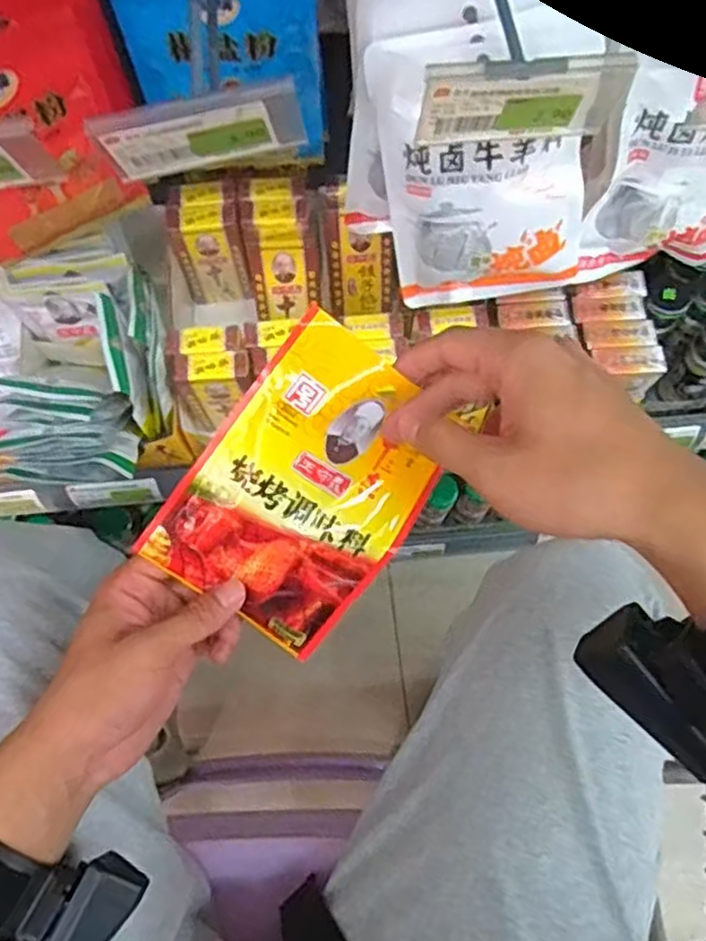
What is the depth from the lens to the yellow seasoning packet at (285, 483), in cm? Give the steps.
Edge pixels: (375, 352), (198, 592)
Real size parallel to the image plane ≈ 16.2 cm
Size in the image = √((375 - 198)² + (592 - 352)²) = 298 px
Focal length ≈ 720 px
Distance = focal length · real size / size in the image = 720 · 16.2 / 298 = 39.1 cm
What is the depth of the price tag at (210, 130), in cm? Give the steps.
Edge pixels: (99, 147), (301, 112)
Real size parallel to the image plane ≈ 10.1 cm
Size in the image = √((301 - 99)² + (147 - 112)²) = 205 px
Distance = focal length · real size / size in the image = 720 · 10.1 / 205 = 35.5 cm
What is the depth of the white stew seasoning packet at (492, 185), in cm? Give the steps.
Edge pixels: (460, 29), (503, 296)
Real size parallel to the image plane ≈ 16.9 cm
Size in the image = √((503 - 460)² + (296 - 29)²) = 270 px
Distance = focal length · real size / size in the image = 720 · 16.9 / 270 = 45.1 cm
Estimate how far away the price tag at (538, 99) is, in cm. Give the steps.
Edge pixels: (421, 101), (628, 88)
Real size parallel to the image plane ≈ 10.2 cm
Size in the image = √((628 - 421)² + (101 - 88)²) = 207 px
Distance = focal length · real size / size in the image = 720 · 10.2 / 207 = 35.5 cm
